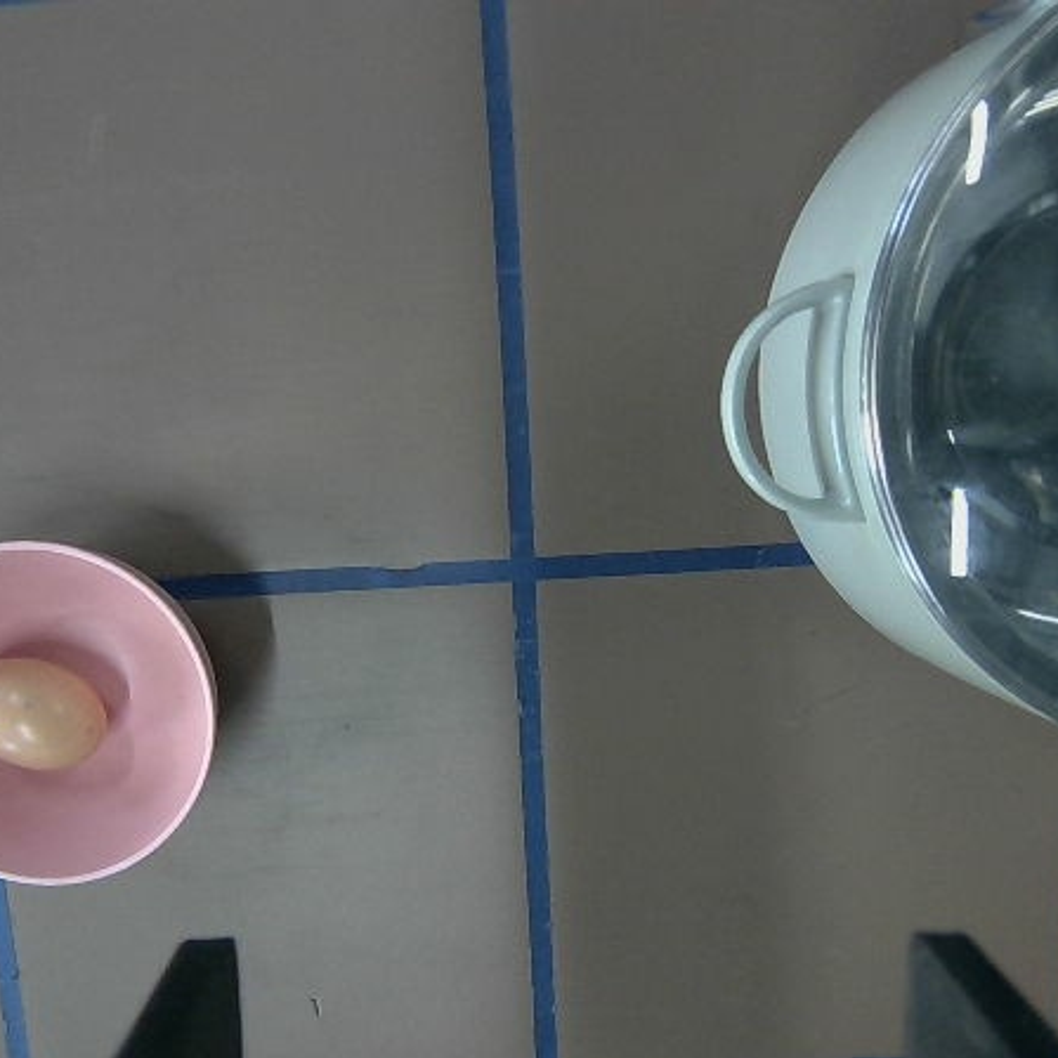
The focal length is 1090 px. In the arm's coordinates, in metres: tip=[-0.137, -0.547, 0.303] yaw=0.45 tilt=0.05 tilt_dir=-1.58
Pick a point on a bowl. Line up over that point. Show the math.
Bowl: pixel (145, 794)
Spot straight below the gripper: (527, 597)
Error right in the image ≈ -0.158 m
Error up in the image ≈ -0.076 m
Image right, in the arm's axes = (cos(yaw), sin(yaw)) = (cos(0.45), sin(0.45)) = (0.900, 0.435)
Image up, in the arm's axes = (-sin(yaw), cos(yaw)) = (-0.435, 0.900)
Move = error right · image right + error up · image up = -0.158 · (0.900, 0.435) + (-0.076) · (-0.435, 0.900) = (-0.109, -0.137) m
Goal = tip + move = (-0.137, -0.547) + (-0.109, -0.137) = (-0.246, -0.684) m
Length of the move = √((-0.109)² + (-0.137)²) = 0.175 m
Lined up before moving (within 0.02 m)? 0.175 ≥ 0.02, so no
